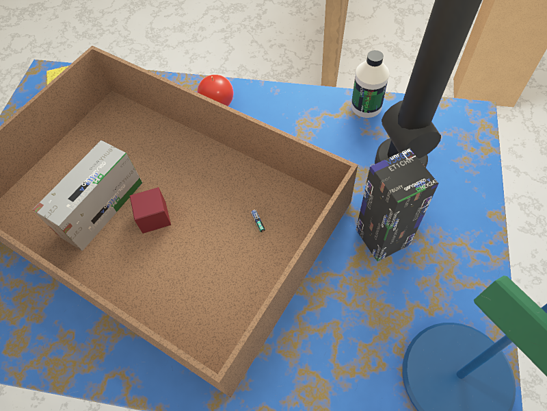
Distance of the block near (150, 210) from camera < 40 centimetres?
No
Along the viewing direction, how far away is the box near (394, 203)? Tell me briefly.
The box near (394, 203) sits 65.4 centimetres from the camera.
What is the distance between the camera and the bottle near (370, 85)? Answer in a sentence.
The camera sees the bottle near (370, 85) at a depth of 90.4 centimetres.
How far is the box near (394, 203) to the surface at (502, 407)? Answer in a sentence.
The vector from the box near (394, 203) to the surface at (502, 407) has a length of 33.2 centimetres.
Quick one: depth of the surface at (502, 407)? Tell me briefly.
The scene depth at the surface at (502, 407) is 67.1 centimetres.
depth from camera for the surface at (222, 107)
Answer in a sentence.
In camera coordinates, the surface at (222, 107) has a depth of 85.4 centimetres.
